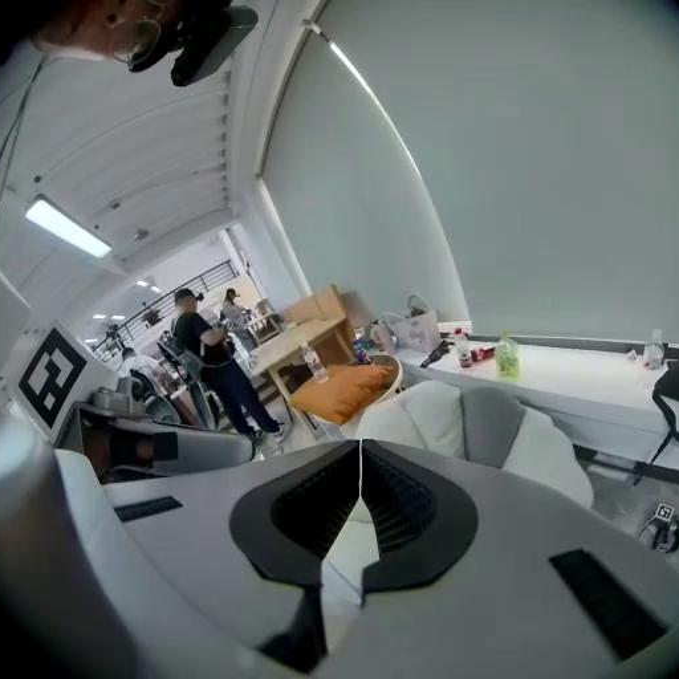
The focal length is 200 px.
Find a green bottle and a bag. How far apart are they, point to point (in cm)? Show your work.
Green bottle: pixel (505, 350), depth ≈ 70.1 cm
Bag: pixel (417, 333), depth ≈ 120.5 cm
Offset in the image plane ≈ 25.8 cm
Depth offset = 120.5 - 70.1 = 50.4 cm
Straight-line distance = sqrt(offset in the image plane^2 + depth offset^2) = sqrt(25.8^2 + 50.4^2) = 56.6 cm
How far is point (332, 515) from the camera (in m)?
0.076
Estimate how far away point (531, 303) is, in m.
0.678
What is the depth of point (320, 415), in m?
0.864
